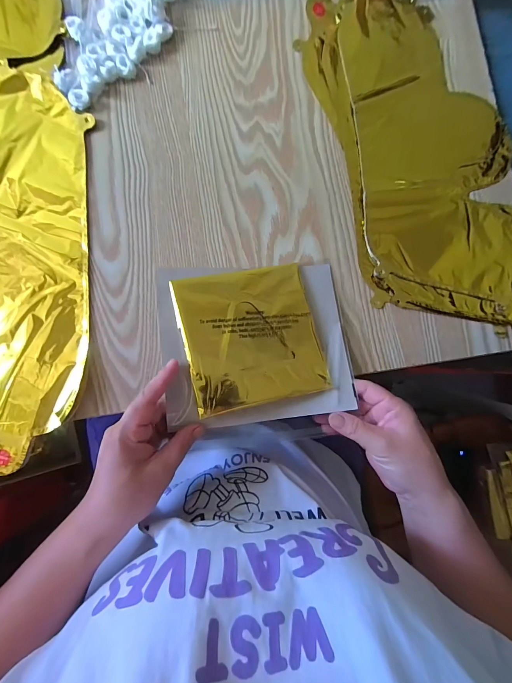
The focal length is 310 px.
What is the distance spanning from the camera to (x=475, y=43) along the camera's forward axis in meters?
0.424

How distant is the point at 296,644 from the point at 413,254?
37.8 centimetres

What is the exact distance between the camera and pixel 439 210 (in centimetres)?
38.8

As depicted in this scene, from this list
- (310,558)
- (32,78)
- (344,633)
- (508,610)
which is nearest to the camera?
(344,633)

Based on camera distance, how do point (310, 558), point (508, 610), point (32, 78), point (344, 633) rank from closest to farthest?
point (344, 633), point (310, 558), point (508, 610), point (32, 78)

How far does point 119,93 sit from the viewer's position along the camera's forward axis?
1.173ft

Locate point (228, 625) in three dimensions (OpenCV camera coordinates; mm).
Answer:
(-16, 159, 168)

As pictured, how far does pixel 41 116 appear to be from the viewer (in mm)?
336

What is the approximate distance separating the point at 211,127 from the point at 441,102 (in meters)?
0.299

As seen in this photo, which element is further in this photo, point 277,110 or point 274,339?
point 277,110

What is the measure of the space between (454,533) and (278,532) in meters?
0.169

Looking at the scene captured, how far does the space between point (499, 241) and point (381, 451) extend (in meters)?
0.304

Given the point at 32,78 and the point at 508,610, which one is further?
the point at 32,78

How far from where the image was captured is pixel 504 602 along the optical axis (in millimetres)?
265

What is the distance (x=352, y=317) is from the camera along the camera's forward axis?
35.5cm

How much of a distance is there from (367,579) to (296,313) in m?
0.227

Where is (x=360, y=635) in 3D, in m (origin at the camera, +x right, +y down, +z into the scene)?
(0.058, 0.164, 0.170)

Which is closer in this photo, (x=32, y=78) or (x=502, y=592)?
(x=502, y=592)

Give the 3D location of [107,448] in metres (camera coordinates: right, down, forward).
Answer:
(-0.123, 0.088, 0.248)

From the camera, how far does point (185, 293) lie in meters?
0.309

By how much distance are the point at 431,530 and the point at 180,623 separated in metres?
0.237

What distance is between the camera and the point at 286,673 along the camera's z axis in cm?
15.9

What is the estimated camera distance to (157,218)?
34.3cm
